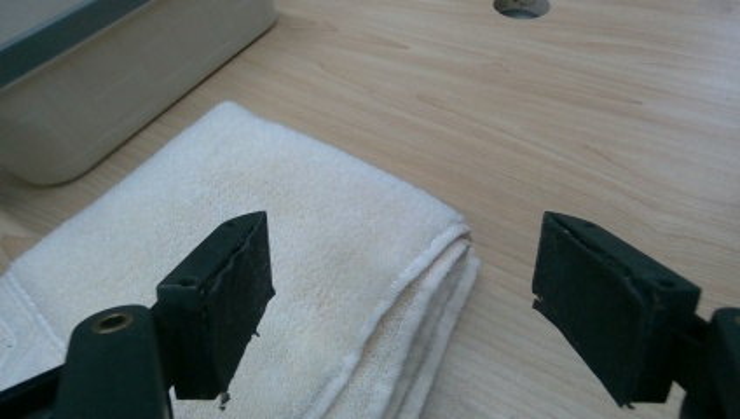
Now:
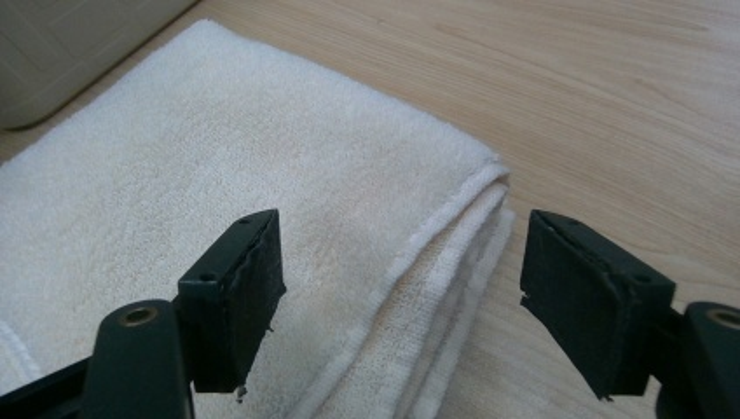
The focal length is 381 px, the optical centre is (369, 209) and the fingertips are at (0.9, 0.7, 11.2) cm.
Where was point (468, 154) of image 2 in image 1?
[437, 217]
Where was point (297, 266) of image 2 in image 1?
[303, 306]
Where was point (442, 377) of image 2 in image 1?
[419, 397]
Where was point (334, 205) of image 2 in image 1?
[332, 257]
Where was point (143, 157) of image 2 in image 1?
[181, 219]
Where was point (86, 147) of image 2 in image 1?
[136, 210]
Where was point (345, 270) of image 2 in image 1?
[341, 309]
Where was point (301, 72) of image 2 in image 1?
[306, 148]
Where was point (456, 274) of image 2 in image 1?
[428, 312]
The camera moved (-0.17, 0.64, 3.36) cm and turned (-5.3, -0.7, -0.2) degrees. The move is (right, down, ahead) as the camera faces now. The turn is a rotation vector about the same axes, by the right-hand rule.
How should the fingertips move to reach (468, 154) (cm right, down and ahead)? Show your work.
Match in image 1: (437, 217)
Lens distortion: small
Without the rotation = (437, 217) rotated by (5.3, 0.7, 0.2) degrees = (442, 182)
Parallax in y = 182 - 154 = 28 px
Pixels from centre = 182 - 209 = -27 px
Depth = (focal length · move down - pixels from centre · move ahead) / parallax = (381 · 0.64 - (-27) · 3.36) / 28 = (243.84 - (-90.72)) / 28 = 334.56 / 28 = 11.9 cm
Right of the camera = (x - centre x) · depth / focal length = (468 - 369) · 11.9 / 381 = 3.1 cm
Down from the camera = (y - centre y) · depth / focal length = (154 - 209) · 11.9 / 381 = -1.7 cm
Offset = (right, down, depth) - fingertips = (3.1, -1.7, 11.9) - (0.9, 0.7, 11.2) = (2.2, -2.4, 0.7) cm
Would the fingertips close on that exact spot? no
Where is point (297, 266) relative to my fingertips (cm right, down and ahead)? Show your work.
Match in image 1: (303, 306)
Lens distortion: small
Without the rotation = (303, 306) rotated by (5.3, 0.7, 0.2) degrees = (309, 269)
Parallax in x = 309 - 297 = 12 px
Pixels from centre = 309 - 369 = -60 px
Depth = (focal length · move right - pixels from centre · move ahead) / parallax = (381 · (-0.17) - (-60) · 3.36) / 12 = (-64.77 - (-201.6)) / 12 = 136.83 / 12 = 11.4 cm
Right of the camera = (x - centre x) · depth / focal length = (297 - 369) · 11.4 / 381 = -2.2 cm
Down from the camera = (y - centre y) · depth / focal length = (266 - 209) · 11.4 / 381 = 1.7 cm
Offset = (right, down, depth) - fingertips = (-2.2, 1.7, 11.4) - (0.9, 0.7, 11.2) = (-3.1, 1.0, 0.2) cm
Would the fingertips close on that exact spot? maybe
